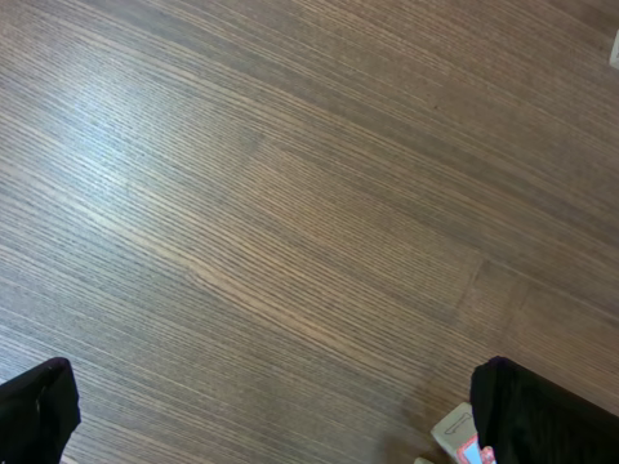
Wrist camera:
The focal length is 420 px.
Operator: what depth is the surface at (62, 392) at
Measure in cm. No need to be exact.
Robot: 9 centimeters.
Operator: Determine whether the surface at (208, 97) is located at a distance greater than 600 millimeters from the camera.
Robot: Nope.
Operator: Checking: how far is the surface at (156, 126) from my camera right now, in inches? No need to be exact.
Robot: 10 inches.
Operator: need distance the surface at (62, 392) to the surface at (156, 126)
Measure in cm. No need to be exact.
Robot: 20 centimeters.
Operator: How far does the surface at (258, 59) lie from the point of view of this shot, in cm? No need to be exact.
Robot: 26 centimeters.
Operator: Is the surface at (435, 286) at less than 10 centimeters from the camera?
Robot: Nope.
